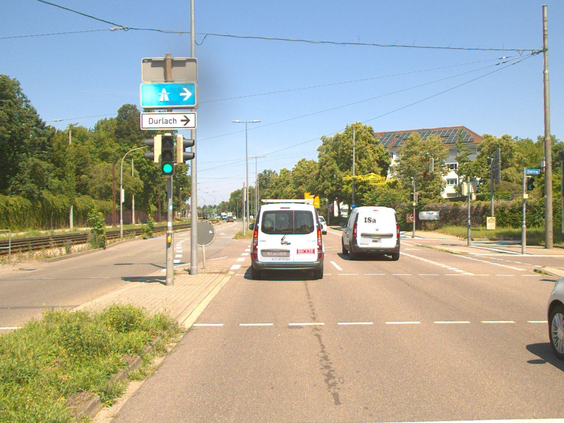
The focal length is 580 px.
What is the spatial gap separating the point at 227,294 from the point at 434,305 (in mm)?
3888

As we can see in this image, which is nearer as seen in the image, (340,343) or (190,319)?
(340,343)

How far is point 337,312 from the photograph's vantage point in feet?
29.9

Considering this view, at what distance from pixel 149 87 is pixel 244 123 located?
34524 millimetres

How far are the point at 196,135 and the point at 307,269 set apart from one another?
14.6 ft

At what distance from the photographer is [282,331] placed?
7707 millimetres

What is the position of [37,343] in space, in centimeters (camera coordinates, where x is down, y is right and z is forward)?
(125, -243, 585)

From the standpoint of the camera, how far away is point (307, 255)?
43.3 ft

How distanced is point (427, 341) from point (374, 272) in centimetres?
833

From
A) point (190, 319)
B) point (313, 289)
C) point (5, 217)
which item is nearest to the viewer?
point (190, 319)

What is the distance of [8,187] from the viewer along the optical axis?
54.0 meters

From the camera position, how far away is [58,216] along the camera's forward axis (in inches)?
2430

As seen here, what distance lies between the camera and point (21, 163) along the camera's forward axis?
54568 mm

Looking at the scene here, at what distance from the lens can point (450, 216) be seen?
4788 centimetres

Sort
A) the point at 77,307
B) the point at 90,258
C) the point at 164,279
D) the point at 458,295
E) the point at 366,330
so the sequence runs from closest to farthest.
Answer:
the point at 366,330, the point at 77,307, the point at 458,295, the point at 164,279, the point at 90,258

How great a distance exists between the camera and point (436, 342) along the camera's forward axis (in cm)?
681

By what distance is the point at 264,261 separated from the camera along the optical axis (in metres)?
13.2

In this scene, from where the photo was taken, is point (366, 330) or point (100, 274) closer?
point (366, 330)

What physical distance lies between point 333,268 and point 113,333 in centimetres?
1088

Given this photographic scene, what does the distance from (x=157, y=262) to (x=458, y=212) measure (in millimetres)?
33551

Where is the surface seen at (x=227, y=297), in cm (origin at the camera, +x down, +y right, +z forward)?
(152, -101, 1087)

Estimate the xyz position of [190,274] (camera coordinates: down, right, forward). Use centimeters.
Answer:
(152, -230, 1467)
